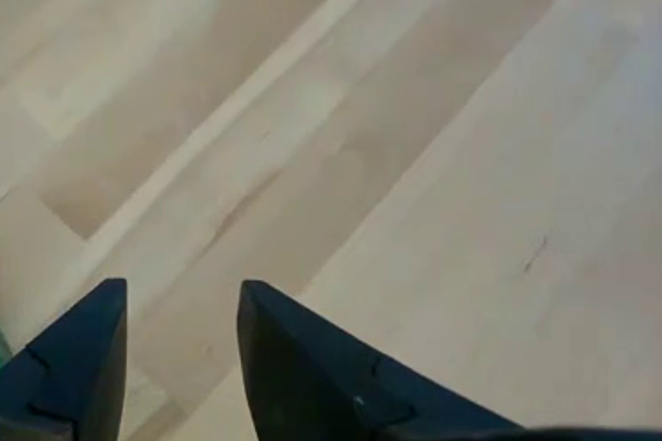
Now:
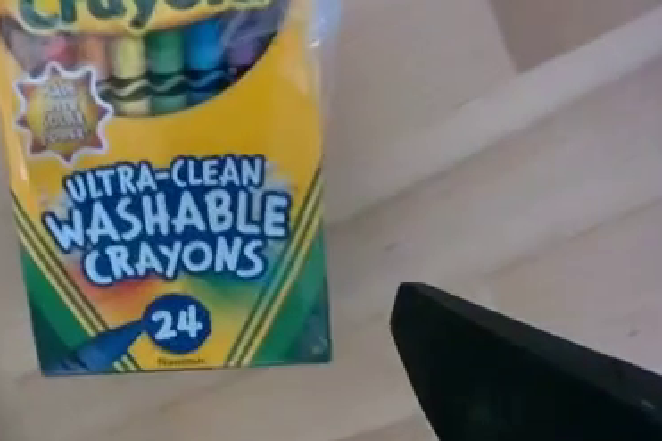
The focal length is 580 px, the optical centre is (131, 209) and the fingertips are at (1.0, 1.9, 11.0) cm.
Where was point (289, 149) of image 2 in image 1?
out of view
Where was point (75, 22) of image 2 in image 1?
out of view
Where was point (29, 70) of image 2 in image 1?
out of view
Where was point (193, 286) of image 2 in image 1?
out of view
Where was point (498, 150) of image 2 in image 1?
[92, 279]
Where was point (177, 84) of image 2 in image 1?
out of view
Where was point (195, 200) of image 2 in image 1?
out of view
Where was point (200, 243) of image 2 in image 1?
out of view
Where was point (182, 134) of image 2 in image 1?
out of view
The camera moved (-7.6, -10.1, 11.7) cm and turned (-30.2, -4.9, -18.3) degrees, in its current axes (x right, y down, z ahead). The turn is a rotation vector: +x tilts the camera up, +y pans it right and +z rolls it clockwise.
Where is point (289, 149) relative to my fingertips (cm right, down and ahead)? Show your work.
Match in image 1: out of view, so can't triangulate
Estimated depth ≈ 12.1 cm
Right of the camera = (x − centre x) × depth / focal length = (289 − 131) × 12.1 / 580 = 3.3 cm
Down from the camera = (y − centre y) × depth / focal length = (149 − 209) × 12.1 / 580 = -1.3 cm
From the fingertips = (right, down, depth) − fingertips = (3.3, -1.3, 12.1) − (1.0, 1.9, 11.0) = (2.3, -3.2, 1.1) cm
Between the fingers? no
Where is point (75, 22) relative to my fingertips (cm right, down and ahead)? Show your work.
Match in image 1: out of view, so can't triangulate
Estimated depth ≈ 11.9 cm
Right of the camera = (x − centre x) × depth / focal length = (75 − 131) × 11.9 / 580 = -1.1 cm
Down from the camera = (y − centre y) × depth / focal length = (22 − 209) × 11.9 / 580 = -3.8 cm
From the fingertips = (right, down, depth) − fingertips = (-1.1, -3.8, 11.9) − (1.0, 1.9, 11.0) = (-2.1, -5.7, 0.9) cm
Between the fingers? no
